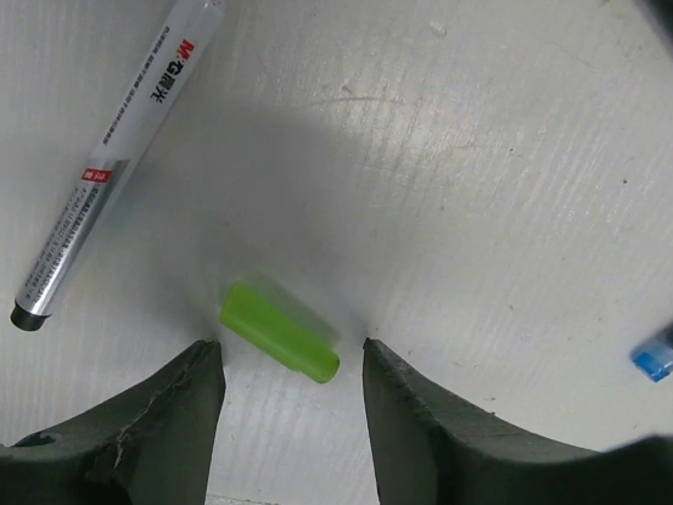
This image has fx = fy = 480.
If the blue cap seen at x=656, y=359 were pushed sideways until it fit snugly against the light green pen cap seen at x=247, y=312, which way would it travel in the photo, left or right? left
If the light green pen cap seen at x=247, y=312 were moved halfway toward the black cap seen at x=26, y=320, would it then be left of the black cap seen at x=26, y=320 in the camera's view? no
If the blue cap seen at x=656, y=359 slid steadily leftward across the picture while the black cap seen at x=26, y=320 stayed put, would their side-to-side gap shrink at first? yes
